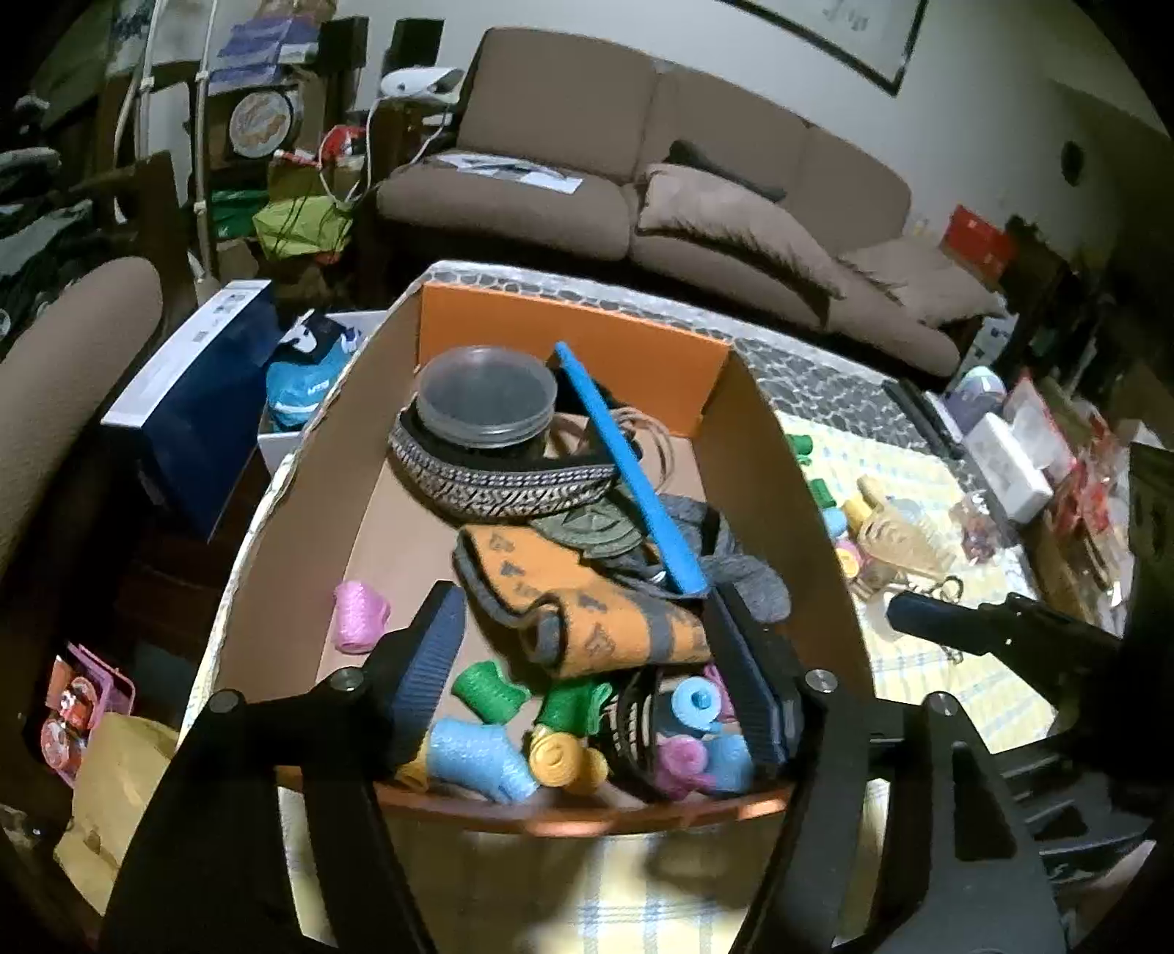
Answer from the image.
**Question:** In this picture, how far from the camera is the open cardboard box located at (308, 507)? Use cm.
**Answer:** Roughly 17.1 centimeters

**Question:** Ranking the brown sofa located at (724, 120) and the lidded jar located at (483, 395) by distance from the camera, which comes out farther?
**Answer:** The brown sofa

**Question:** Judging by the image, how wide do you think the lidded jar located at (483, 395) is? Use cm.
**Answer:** Roughly 8.1 centimeters

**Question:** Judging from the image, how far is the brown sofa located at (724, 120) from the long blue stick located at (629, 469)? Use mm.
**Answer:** Roughly 1578 millimeters

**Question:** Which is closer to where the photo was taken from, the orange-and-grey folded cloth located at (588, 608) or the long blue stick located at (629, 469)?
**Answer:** The orange-and-grey folded cloth

